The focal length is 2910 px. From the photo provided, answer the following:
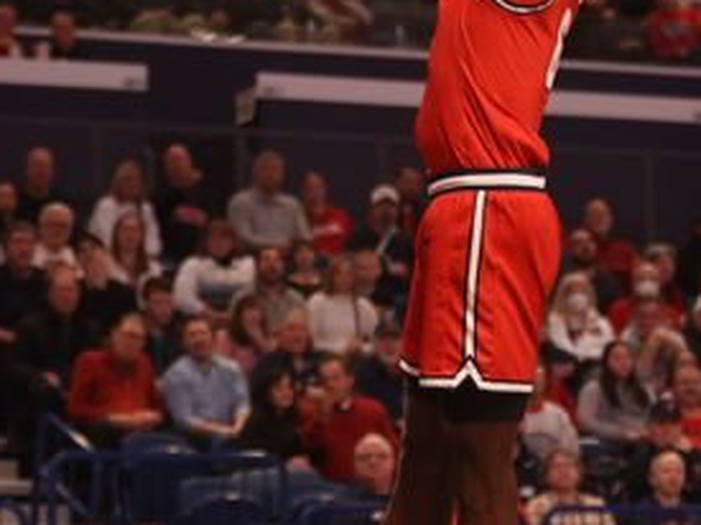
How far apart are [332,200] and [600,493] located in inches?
265

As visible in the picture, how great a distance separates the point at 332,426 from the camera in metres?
17.3

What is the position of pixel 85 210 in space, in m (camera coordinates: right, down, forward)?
(-1.96, -0.39, 21.62)

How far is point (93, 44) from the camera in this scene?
77.7ft

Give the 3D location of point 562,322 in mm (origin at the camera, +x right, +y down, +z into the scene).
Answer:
(1451, 411, 19959)

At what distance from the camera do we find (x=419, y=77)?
982 inches

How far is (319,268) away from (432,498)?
12898 mm

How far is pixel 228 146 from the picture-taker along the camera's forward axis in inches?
893

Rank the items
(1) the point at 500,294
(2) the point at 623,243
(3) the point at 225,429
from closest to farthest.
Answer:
(1) the point at 500,294, (3) the point at 225,429, (2) the point at 623,243

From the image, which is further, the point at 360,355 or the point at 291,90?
the point at 291,90

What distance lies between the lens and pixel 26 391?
18236 mm

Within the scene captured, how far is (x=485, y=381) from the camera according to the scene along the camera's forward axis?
750 cm

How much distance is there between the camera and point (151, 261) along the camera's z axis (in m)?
20.4

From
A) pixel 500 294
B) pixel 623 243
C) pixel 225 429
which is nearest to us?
pixel 500 294

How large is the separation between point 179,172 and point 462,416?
14.2 m

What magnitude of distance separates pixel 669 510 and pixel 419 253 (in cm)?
934

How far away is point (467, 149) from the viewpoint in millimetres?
7543

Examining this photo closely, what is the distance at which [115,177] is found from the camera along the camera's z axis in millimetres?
20930

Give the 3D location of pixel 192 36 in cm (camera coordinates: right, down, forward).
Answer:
(-131, -187, 2405)

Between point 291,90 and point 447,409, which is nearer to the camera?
point 447,409

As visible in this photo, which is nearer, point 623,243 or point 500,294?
point 500,294

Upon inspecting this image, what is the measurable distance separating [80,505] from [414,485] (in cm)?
961

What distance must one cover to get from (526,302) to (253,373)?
9.95 metres
